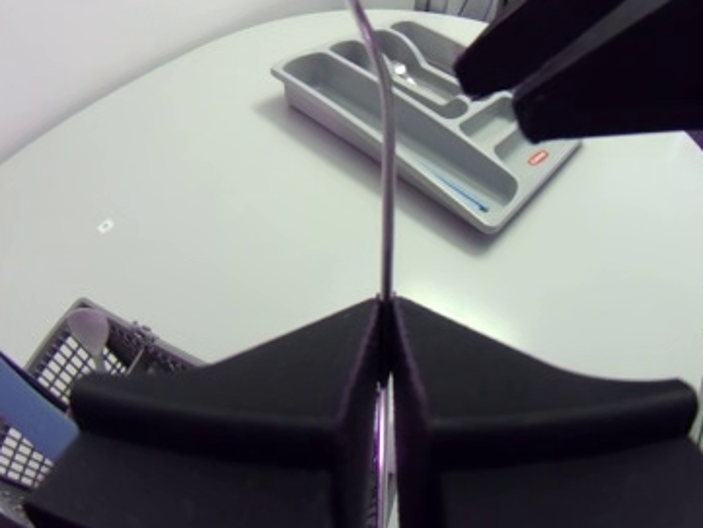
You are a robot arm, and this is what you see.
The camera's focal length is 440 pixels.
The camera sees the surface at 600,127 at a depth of 73 mm.
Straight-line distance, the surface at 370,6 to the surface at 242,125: 702 mm.
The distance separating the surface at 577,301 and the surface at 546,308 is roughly 38 mm.
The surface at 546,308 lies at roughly 393 mm from the camera.
